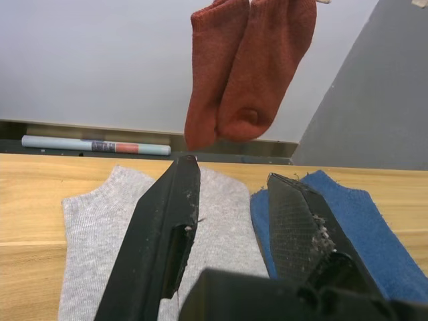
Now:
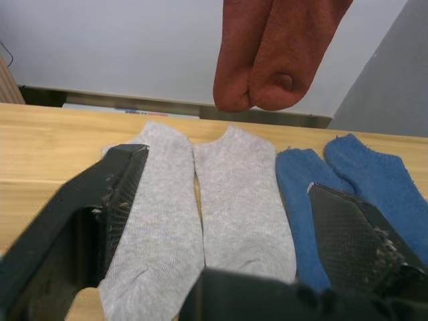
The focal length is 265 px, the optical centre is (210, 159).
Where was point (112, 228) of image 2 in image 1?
on the gripper
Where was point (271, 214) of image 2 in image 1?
[248, 262]
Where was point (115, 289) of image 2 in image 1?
out of view
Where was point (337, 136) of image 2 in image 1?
[308, 173]
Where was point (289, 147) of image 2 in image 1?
[262, 187]
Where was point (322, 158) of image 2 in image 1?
hidden
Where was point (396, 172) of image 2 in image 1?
[365, 207]
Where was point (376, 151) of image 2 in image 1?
[345, 186]
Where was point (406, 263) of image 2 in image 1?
on the gripper
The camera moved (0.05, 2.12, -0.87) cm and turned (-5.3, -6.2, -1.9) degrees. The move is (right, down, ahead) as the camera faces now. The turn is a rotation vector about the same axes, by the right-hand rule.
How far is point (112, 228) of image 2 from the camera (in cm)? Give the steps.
Same point in image 1: it moves with the camera, so can't triangulate
Depth by eye ≈ 6.6 cm
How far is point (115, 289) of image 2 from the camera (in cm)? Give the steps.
Same point in image 1: out of view, so can't triangulate
Depth by eye ≈ 19.6 cm
